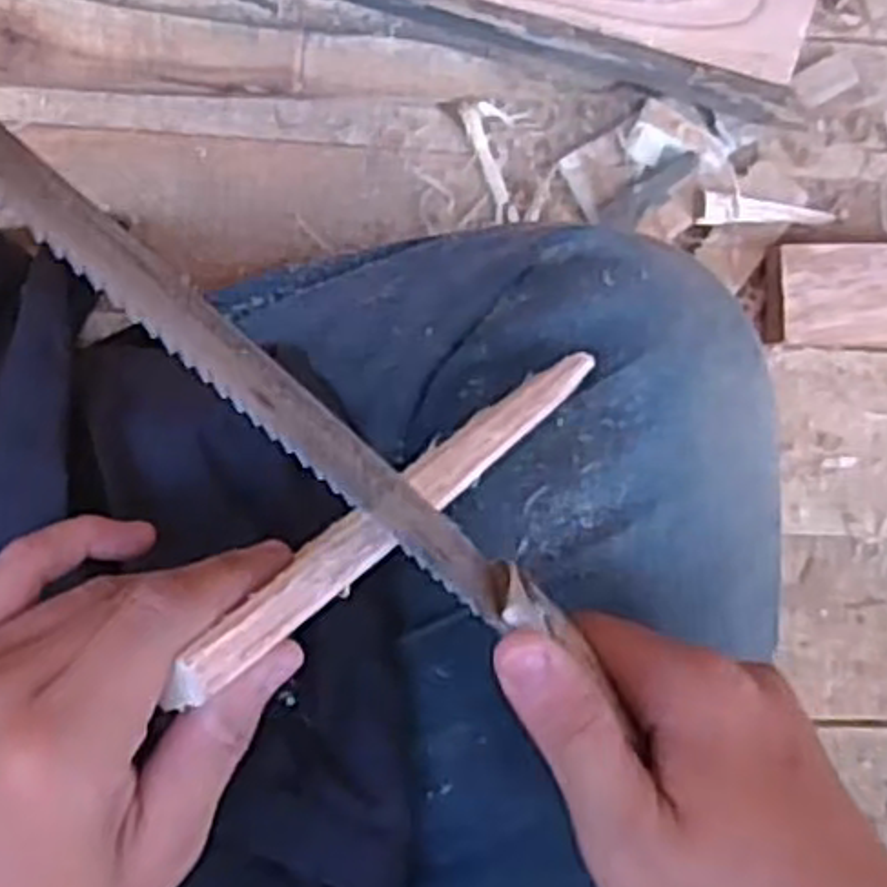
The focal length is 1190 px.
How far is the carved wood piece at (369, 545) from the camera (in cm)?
31.3
